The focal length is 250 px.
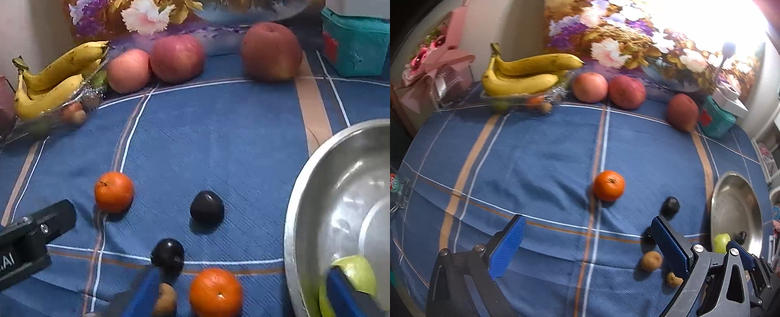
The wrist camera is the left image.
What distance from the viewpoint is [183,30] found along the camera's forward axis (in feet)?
1.160

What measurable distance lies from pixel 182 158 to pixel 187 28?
0.761 ft

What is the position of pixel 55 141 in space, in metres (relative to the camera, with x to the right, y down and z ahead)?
(-0.234, -0.037, 0.360)

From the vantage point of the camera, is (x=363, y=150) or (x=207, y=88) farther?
(x=207, y=88)

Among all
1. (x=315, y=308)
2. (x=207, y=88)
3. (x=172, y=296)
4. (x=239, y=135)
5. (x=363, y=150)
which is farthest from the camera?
(x=207, y=88)

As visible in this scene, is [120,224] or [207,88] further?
[207,88]

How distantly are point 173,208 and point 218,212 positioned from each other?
46 mm

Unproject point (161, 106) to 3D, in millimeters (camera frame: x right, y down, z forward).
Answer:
(-44, -67, 312)

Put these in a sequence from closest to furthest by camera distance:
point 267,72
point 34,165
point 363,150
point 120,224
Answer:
point 363,150, point 120,224, point 267,72, point 34,165

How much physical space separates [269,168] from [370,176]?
0.307 feet

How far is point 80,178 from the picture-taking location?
27.9 centimetres

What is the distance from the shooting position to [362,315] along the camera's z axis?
55 mm

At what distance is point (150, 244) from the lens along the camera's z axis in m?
0.198

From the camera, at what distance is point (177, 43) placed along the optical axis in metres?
0.312

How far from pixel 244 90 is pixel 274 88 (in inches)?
1.43

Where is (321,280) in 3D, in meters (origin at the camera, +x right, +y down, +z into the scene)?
(0.084, 0.081, 0.133)

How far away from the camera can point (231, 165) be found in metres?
0.222

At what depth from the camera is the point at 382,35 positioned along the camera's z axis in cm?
20.6

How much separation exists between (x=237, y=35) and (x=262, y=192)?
0.266 m

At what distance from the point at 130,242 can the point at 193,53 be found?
9.79 inches

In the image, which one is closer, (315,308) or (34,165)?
(315,308)

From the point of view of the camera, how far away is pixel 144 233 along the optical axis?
208 millimetres

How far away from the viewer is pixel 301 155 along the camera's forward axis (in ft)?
0.672
